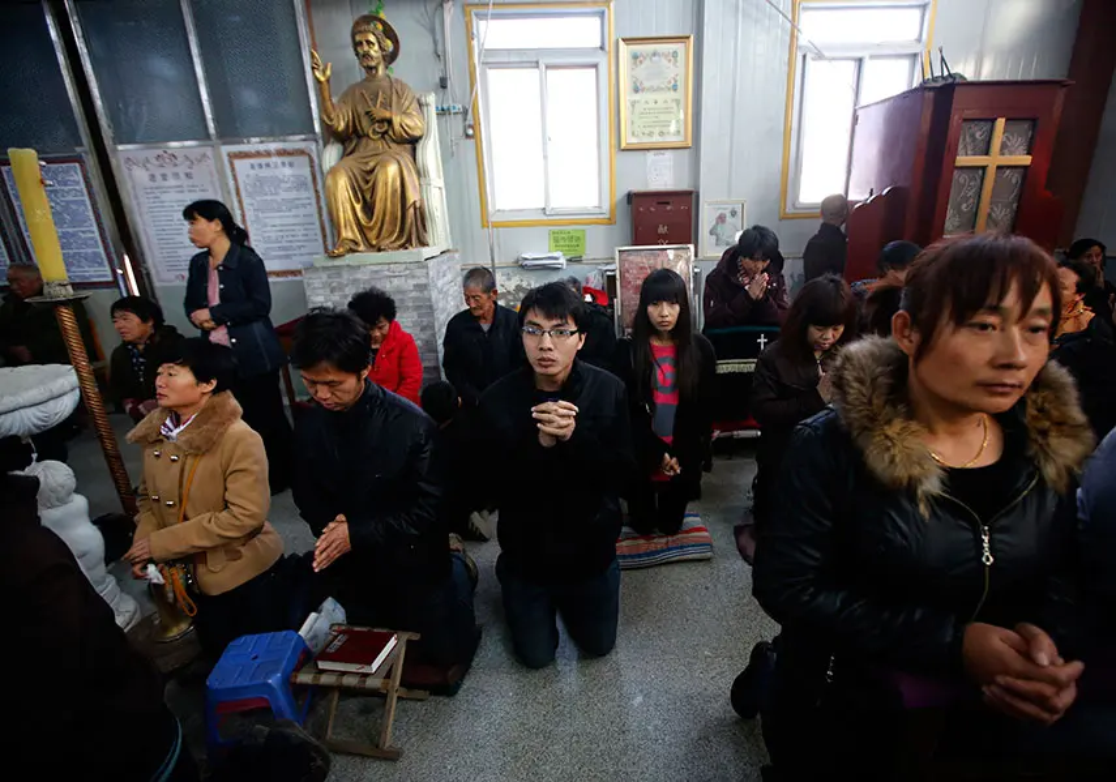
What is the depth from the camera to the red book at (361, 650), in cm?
195.1
